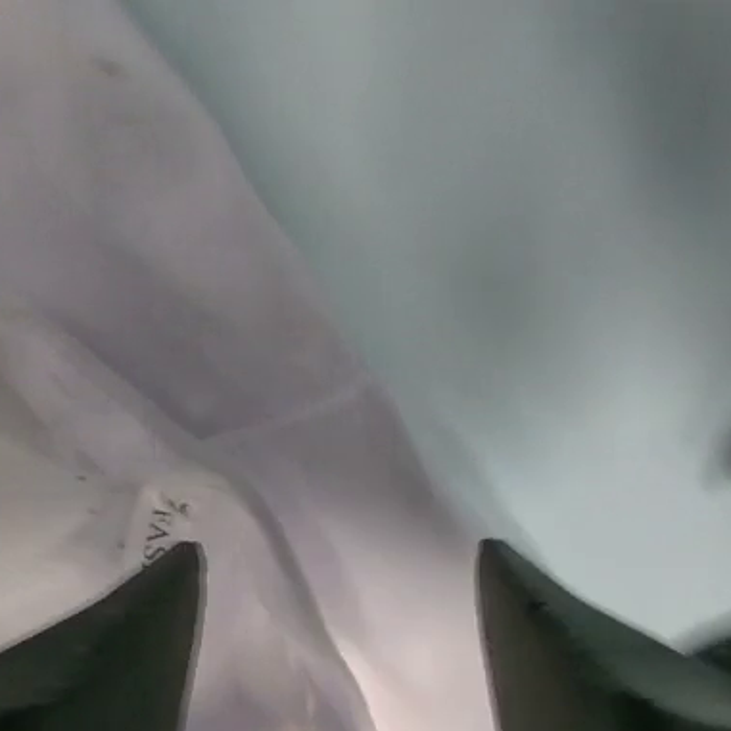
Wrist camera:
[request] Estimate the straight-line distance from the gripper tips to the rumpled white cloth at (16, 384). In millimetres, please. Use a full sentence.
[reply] Measured from the fingertips, the rumpled white cloth at (16, 384) is 73 mm away.
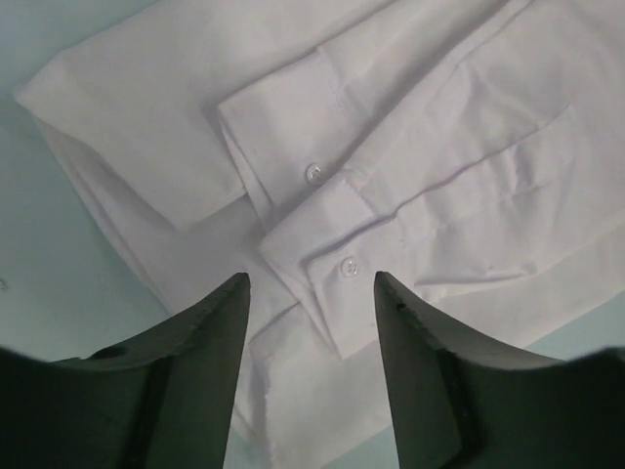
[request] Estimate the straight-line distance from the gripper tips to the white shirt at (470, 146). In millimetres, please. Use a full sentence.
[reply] Measured from the fingertips, the white shirt at (470, 146) is 126 mm away.
